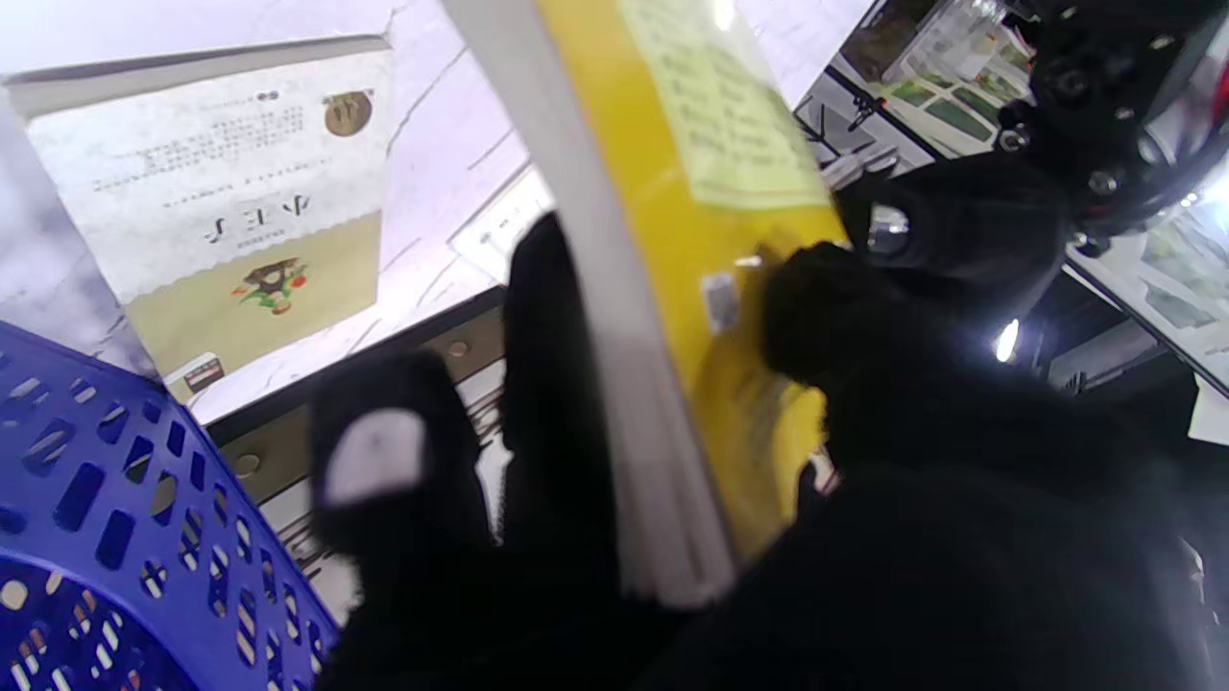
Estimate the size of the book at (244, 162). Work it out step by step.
True span ~ 15.0 cm
Edge pixels: (87, 244), (391, 86)
Span in the image = sqrt((391 - 87)**2 + (244 - 86)**2) = 343 px
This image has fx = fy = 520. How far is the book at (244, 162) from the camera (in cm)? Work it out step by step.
Distance from the camera = focal length * true span / span in the image = 520 * 15.0 / 343 = 22.7 cm
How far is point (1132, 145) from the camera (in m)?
0.193
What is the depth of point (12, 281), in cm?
20.6
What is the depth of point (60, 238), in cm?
20.8
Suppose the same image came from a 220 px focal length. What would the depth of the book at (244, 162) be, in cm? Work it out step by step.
Distance from the camera = focal length * true span / span in the image = 220 * 15.0 / 343 = 9.6 cm
